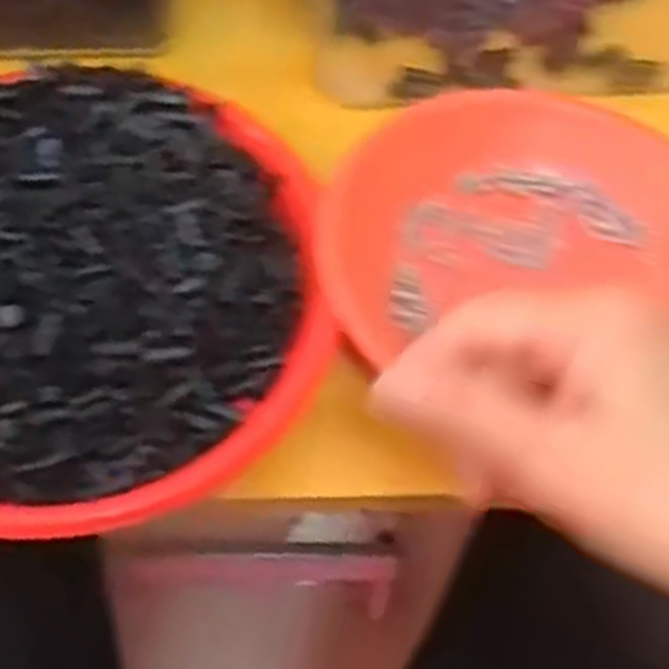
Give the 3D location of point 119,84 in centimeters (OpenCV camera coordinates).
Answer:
(-10.6, -12.3, 48.8)

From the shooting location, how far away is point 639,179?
515mm

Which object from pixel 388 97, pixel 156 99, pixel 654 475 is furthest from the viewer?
pixel 388 97

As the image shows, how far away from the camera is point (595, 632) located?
0.51 meters

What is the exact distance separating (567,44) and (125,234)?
0.29 metres

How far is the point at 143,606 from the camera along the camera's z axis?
90.4 centimetres

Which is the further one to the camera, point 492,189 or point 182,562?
point 182,562

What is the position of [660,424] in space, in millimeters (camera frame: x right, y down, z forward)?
(83, 23, 276)

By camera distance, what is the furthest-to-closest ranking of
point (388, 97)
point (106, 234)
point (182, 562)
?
1. point (182, 562)
2. point (388, 97)
3. point (106, 234)

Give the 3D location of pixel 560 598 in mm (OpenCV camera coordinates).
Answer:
(107, 126, 514)

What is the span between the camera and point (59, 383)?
1.262 feet

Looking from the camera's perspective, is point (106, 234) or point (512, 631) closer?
point (106, 234)

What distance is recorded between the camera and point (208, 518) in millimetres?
903

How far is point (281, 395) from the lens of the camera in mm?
414

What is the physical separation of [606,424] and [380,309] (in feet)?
0.56

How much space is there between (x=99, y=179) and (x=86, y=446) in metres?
0.12

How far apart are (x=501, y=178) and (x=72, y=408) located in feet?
0.79

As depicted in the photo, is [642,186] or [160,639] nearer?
[642,186]

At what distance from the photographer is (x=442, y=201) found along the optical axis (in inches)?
19.24

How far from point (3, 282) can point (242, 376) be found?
0.11 meters

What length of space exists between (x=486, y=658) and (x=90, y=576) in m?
0.21

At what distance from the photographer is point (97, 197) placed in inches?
17.18

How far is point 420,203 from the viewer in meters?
0.48
